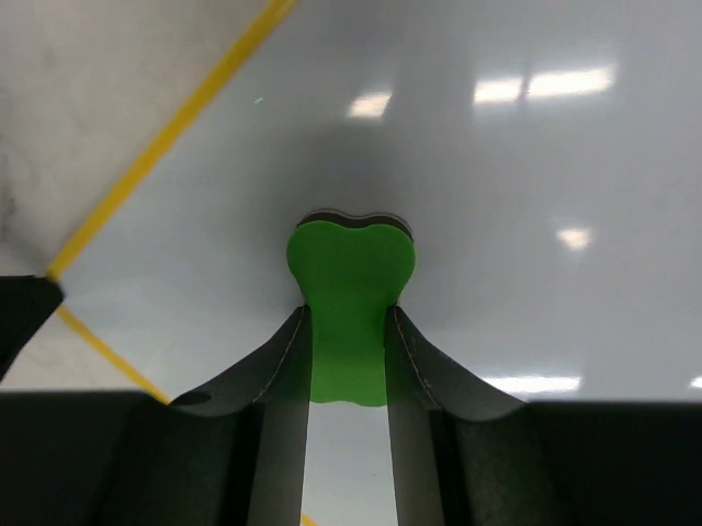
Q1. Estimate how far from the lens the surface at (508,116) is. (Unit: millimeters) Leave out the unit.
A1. 136

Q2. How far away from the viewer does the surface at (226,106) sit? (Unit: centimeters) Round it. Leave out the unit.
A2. 14

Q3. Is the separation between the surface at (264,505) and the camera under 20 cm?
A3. Yes.

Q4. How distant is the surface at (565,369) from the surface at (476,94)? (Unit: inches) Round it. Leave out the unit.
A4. 4

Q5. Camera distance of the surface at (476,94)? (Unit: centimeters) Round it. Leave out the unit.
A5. 14

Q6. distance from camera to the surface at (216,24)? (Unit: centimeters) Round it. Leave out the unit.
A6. 13

